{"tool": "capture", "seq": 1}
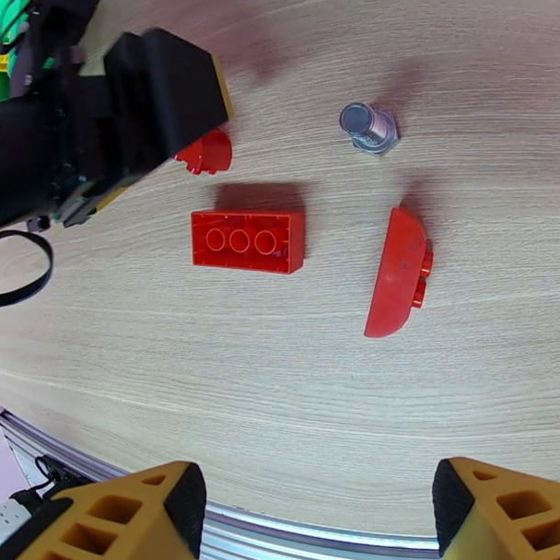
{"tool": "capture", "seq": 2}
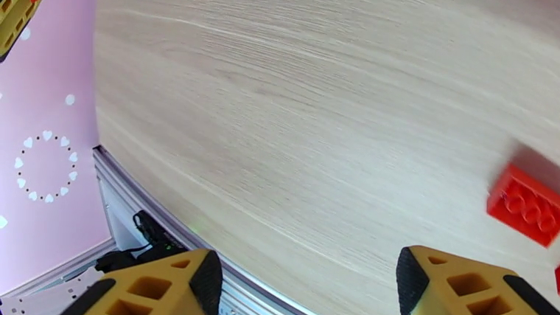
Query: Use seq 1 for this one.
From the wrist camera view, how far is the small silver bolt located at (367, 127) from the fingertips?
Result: About 13.0 cm.
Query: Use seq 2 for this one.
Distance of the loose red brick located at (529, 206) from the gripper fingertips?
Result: About 15.4 cm.
